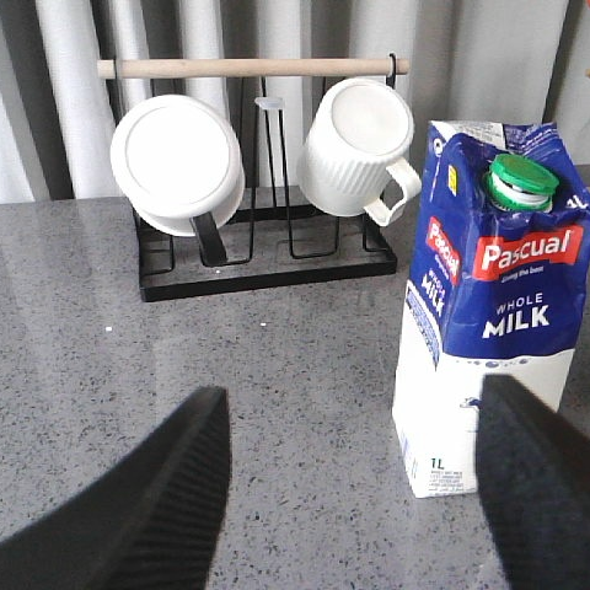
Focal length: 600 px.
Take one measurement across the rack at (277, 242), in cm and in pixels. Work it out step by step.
Physical span ≈ 18.6 cm
Edges: (253, 59), (257, 288)
Span in the image = √((257 - 253)² + (288 - 59)²) = 229 px
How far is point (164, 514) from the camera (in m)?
0.077
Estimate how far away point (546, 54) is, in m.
0.702
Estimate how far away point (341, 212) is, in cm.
52.4
